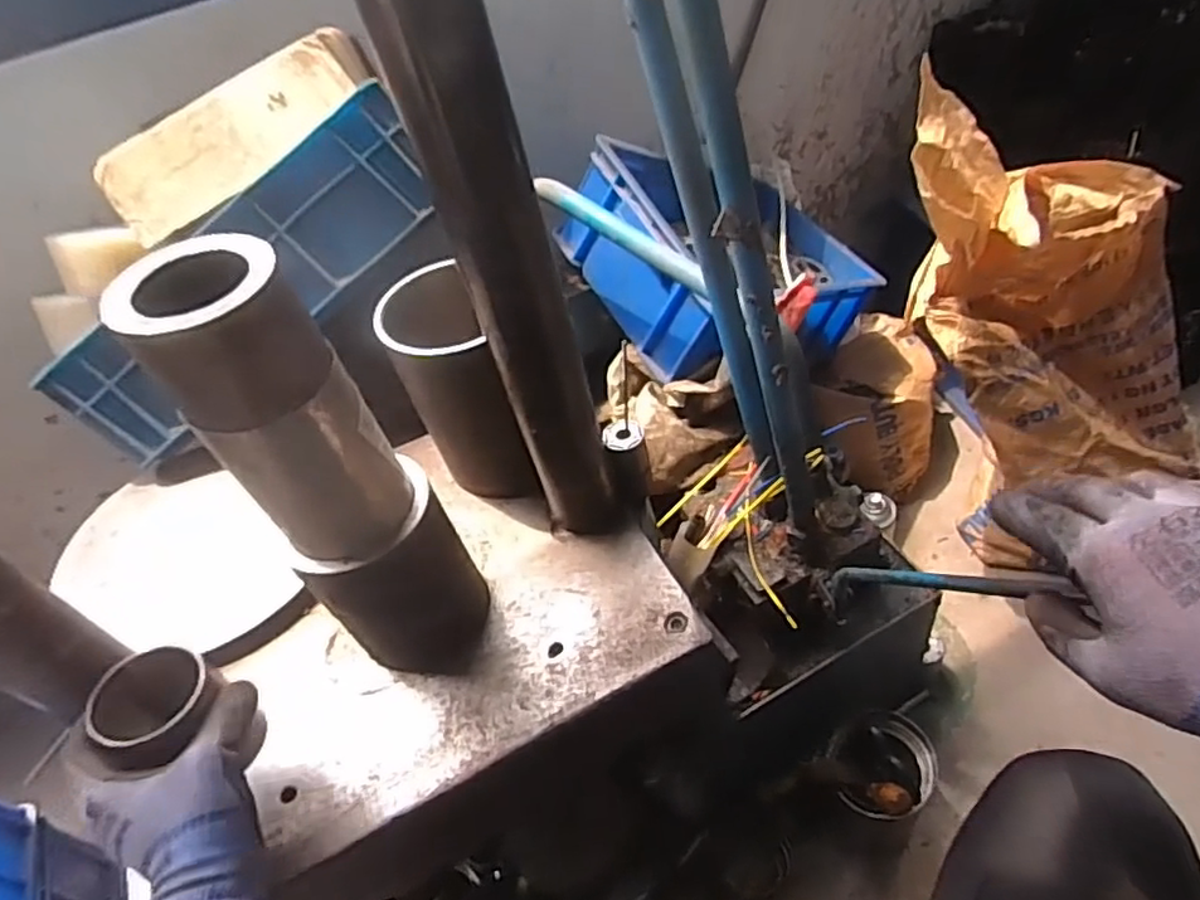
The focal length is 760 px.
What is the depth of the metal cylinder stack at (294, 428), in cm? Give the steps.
Endpoints: (155, 250), (472, 656)
Real size ≈ 36.0 cm
Size in the image = √((472 − 155)² + (656 − 250)²) = 515 px
Distance = focal length × real size ÷ size in the image = 760 × 36.0 ÷ 515 = 53.1 cm
